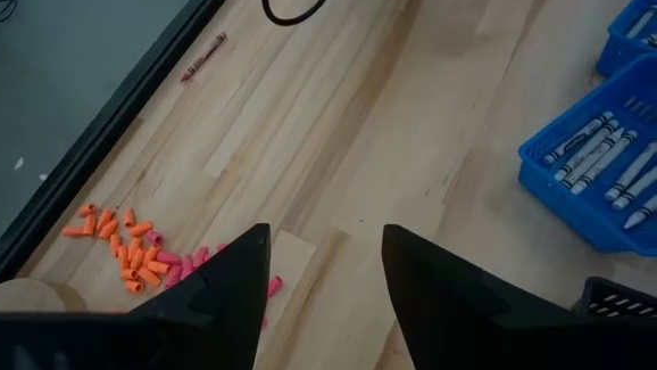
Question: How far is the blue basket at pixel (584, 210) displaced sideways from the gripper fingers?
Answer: 21.5 cm to the right to line up with the blue basket at pixel (584, 210).

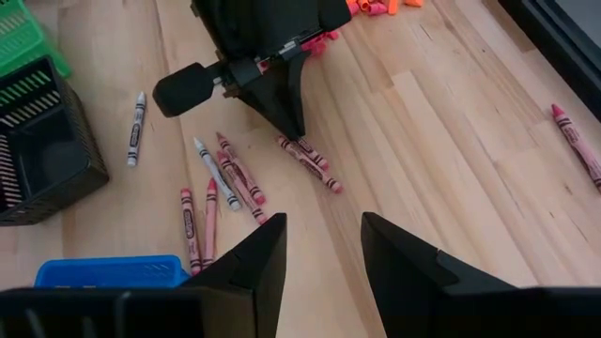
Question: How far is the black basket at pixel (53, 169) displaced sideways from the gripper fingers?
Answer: 27.6 cm to the left to line up with the black basket at pixel (53, 169).

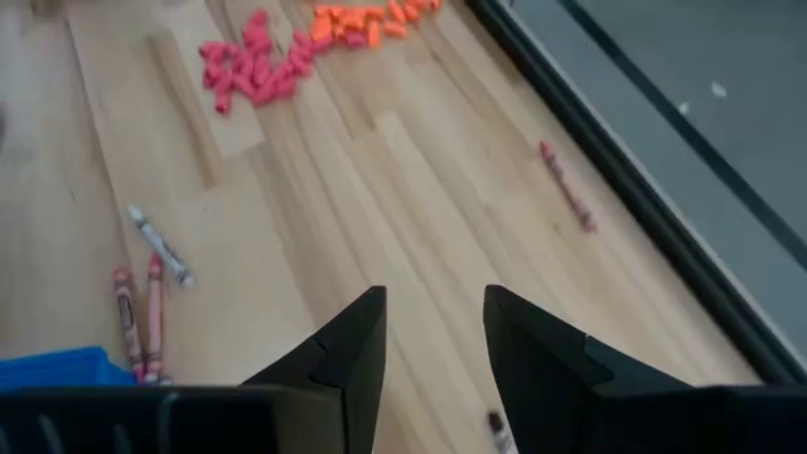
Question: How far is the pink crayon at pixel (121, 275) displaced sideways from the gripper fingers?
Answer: 22.4 cm to the left to line up with the pink crayon at pixel (121, 275).

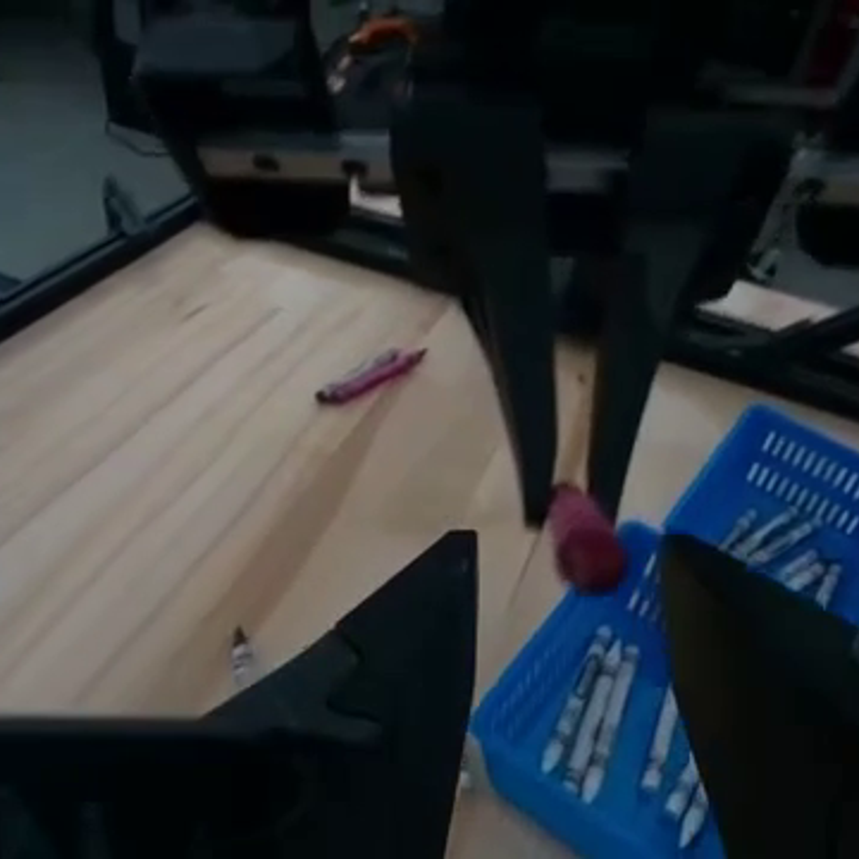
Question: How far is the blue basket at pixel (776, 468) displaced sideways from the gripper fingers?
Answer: 16.8 cm to the right to line up with the blue basket at pixel (776, 468).

